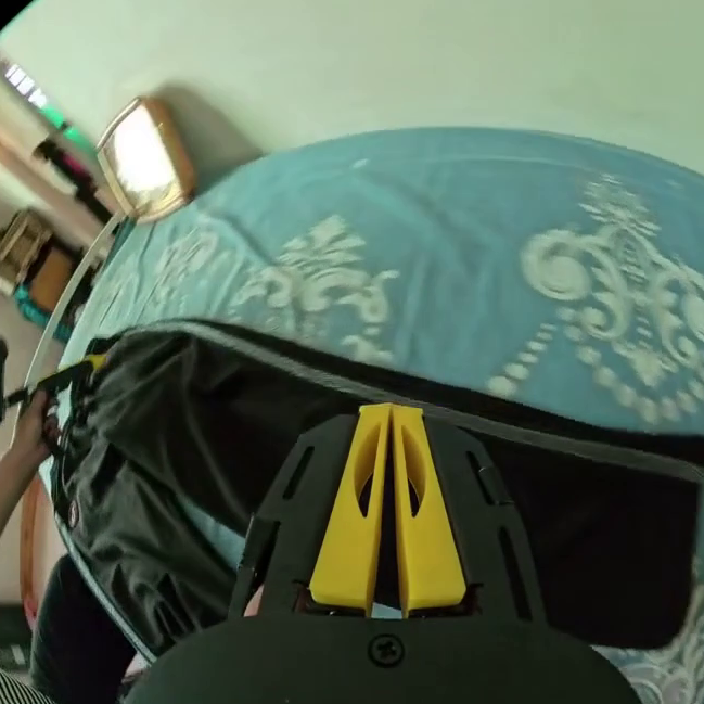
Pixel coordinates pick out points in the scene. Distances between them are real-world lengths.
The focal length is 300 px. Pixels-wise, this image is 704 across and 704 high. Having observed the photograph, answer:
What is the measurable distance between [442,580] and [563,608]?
210mm

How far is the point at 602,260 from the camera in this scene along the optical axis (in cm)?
26.4

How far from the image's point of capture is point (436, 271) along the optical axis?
1.092 feet

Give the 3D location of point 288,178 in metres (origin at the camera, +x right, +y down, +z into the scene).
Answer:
(-0.133, -0.355, 0.580)

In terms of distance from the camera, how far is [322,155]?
57.5 centimetres

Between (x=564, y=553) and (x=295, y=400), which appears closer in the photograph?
(x=564, y=553)

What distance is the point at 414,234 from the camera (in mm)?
372

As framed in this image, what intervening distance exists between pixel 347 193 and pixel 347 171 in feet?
0.24

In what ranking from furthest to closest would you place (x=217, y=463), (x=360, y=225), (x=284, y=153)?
1. (x=284, y=153)
2. (x=360, y=225)
3. (x=217, y=463)

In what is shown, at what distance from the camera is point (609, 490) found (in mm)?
163

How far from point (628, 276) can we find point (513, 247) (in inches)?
5.26

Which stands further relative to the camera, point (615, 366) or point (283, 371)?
point (283, 371)

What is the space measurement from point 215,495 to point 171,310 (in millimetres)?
389

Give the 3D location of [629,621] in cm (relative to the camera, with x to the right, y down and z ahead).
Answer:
(21.2, 19.2, 10.5)

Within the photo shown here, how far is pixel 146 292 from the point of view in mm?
638

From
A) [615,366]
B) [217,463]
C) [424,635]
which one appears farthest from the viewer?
[217,463]

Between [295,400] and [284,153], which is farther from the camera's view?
[284,153]

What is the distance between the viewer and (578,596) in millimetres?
136

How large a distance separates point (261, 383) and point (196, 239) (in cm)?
48.0

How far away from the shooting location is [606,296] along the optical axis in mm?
244

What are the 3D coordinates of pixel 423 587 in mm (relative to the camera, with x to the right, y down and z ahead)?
(15, 50, 51)

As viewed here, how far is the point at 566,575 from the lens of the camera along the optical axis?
148mm

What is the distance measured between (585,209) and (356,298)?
1.030ft
